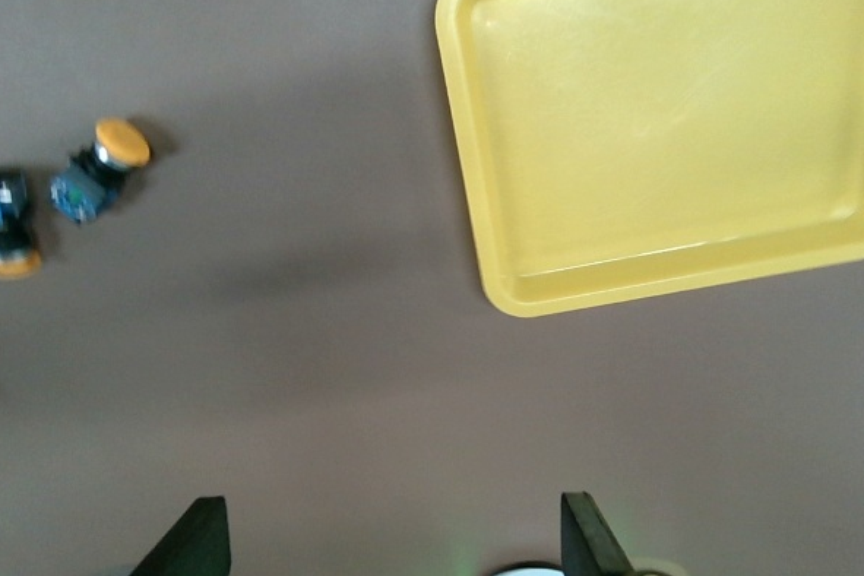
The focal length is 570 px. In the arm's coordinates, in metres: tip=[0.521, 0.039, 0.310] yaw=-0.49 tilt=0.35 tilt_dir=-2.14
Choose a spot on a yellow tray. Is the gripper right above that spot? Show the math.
Yellow tray: at (674, 113)
Spot straight below the gripper: (426, 192)
Error right in the picture: about 0.185 m
Error up in the picture: about 0.059 m
Picture right, in the arm's axes = (cos(yaw), sin(yaw)) = (cos(-0.49), sin(-0.49)) = (0.882, -0.471)
Picture up, in the arm's axes = (-sin(yaw), cos(yaw)) = (0.471, 0.882)
Move = error right * picture right + error up * picture up = 0.185 * (0.882, -0.471) + 0.059 * (0.471, 0.882) = (0.191, -0.035) m
New position = tip + move = (0.521, 0.039) + (0.191, -0.035) = (0.712, 0.004) m
Length of the move = sqrt(0.191^2 + (-0.035)^2) = 0.194 m
Lined up (within 0.02 m)? 0.194 >= 0.02, so no
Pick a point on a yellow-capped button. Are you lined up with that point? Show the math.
Yellow-capped button: at (119, 136)
Spot straight below the gripper: (426, 192)
Error right in the picture: about -0.221 m
Error up in the picture: about 0.050 m
Picture right, in the arm's axes = (cos(yaw), sin(yaw)) = (cos(-0.49), sin(-0.49)) = (0.882, -0.471)
Picture up, in the arm's axes = (-sin(yaw), cos(yaw)) = (0.471, 0.882)
Move = error right * picture right + error up * picture up = -0.221 * (0.882, -0.471) + 0.050 * (0.471, 0.882) = (-0.171, 0.148) m
New position = tip + move = (0.521, 0.039) + (-0.171, 0.148) = (0.350, 0.187) m
Length of the move = sqrt((-0.171)^2 + 0.148^2) = 0.226 m
Lined up (within 0.02 m)? 0.226 >= 0.02, so no
